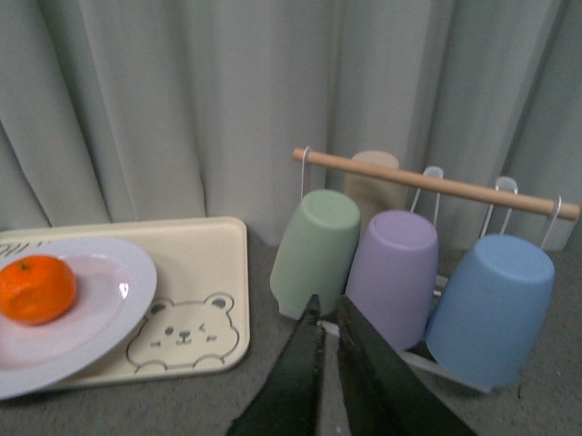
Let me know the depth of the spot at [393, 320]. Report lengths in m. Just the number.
0.292
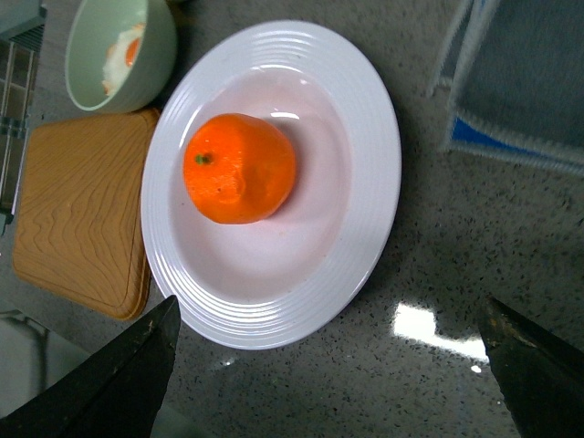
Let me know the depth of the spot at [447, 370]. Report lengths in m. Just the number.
0.197
